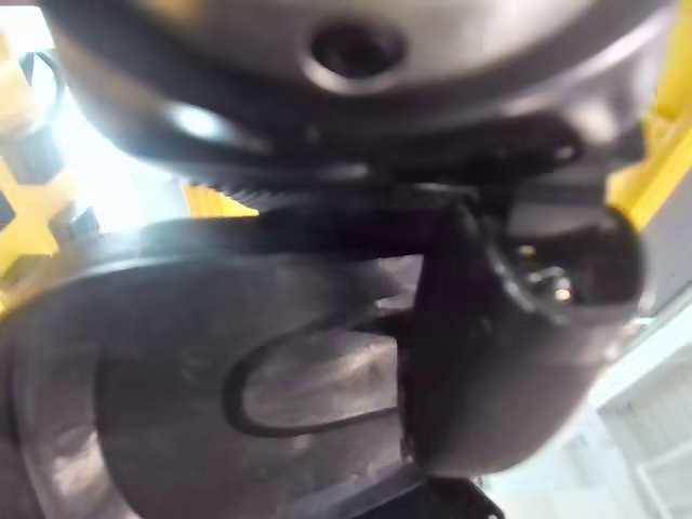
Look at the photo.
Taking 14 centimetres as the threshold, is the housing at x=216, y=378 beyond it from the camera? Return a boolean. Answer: False
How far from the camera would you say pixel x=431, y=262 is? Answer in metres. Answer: Pixel x=431, y=262 sits about 0.065 metres away.
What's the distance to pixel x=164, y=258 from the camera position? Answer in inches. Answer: Roughly 2.4 inches.
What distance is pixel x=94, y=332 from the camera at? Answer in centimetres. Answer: 6.5 centimetres from the camera.
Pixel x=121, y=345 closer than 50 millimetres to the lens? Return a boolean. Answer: False
